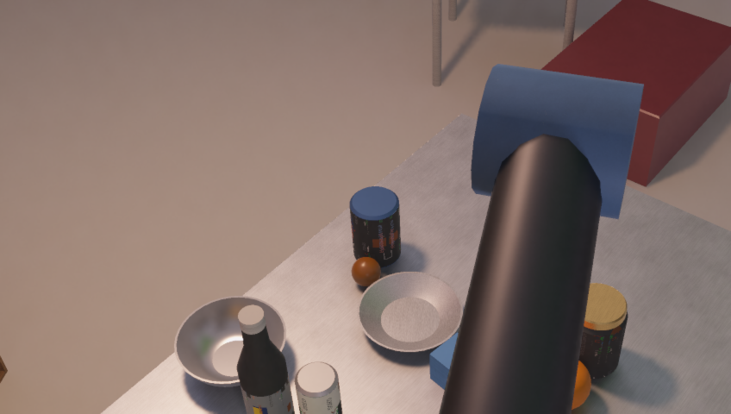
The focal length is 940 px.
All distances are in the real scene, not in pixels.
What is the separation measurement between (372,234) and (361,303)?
4.09 inches

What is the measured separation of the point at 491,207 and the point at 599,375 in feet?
2.463

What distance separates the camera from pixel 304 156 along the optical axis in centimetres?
266.1

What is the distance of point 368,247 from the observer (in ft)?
4.611

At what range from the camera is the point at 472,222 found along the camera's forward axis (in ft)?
4.934

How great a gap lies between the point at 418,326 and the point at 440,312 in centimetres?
4.1

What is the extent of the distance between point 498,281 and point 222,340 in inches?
34.50

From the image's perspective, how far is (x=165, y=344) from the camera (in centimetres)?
218.1

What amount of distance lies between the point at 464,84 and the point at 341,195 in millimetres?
612

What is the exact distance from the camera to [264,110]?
2.831 meters

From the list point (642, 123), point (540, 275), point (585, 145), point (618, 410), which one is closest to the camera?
point (540, 275)

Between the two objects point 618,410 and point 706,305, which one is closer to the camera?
point 618,410

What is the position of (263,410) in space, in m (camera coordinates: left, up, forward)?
(0.126, -0.250, 1.153)

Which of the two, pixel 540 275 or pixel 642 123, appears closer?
pixel 540 275

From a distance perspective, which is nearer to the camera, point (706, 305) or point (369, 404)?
point (369, 404)

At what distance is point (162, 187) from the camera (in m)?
2.594

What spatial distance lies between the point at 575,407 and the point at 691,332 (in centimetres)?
23.2

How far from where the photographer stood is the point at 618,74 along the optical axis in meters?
2.473

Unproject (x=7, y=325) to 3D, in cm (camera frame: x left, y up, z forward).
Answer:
(86.0, -28.5, 225.0)

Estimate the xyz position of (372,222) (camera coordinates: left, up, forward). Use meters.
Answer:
(-0.011, -0.023, 1.369)

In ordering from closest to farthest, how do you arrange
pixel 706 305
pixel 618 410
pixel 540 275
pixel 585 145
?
pixel 540 275 < pixel 585 145 < pixel 618 410 < pixel 706 305

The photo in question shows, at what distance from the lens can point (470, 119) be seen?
170.1 cm

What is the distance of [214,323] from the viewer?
1.347 metres
